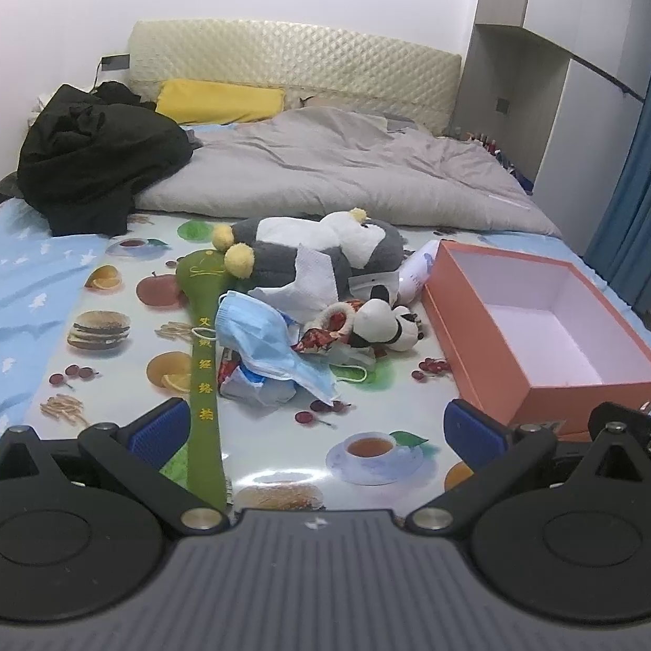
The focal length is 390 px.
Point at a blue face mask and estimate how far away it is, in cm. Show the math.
Pixel: (247, 326)
Endpoints: (220, 303), (333, 400)
Size in pixels = √((333 - 220)² + (400 - 303)²) = 149 px
Real size ≈ 17.9 cm
Depth = focal length × real size / size in pixels = 390 × 17.9 / 149 = 46.9 cm
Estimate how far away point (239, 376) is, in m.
0.438
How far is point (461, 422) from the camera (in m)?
0.122
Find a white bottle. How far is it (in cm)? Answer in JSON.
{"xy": [413, 271], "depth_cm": 66.3}
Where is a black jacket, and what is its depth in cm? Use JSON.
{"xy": [90, 154], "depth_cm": 67.6}
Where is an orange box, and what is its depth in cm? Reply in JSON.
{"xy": [535, 345], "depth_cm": 62.0}
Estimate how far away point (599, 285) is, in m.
0.872
